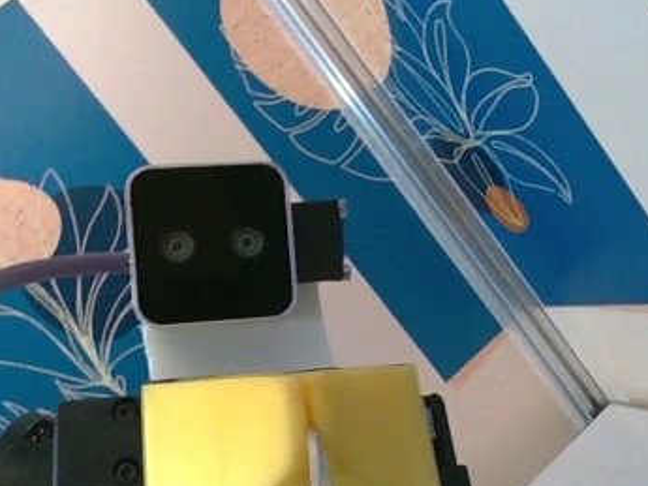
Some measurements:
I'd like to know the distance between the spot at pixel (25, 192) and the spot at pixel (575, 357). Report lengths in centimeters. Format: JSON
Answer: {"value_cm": 64.4}
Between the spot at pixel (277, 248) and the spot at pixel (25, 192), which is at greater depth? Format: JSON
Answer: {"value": "spot at pixel (25, 192)"}
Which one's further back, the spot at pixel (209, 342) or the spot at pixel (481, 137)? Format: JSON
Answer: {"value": "spot at pixel (481, 137)"}
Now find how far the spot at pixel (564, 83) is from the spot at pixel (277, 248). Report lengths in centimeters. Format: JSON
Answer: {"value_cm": 46.9}
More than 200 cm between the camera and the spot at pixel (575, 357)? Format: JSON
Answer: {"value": false}
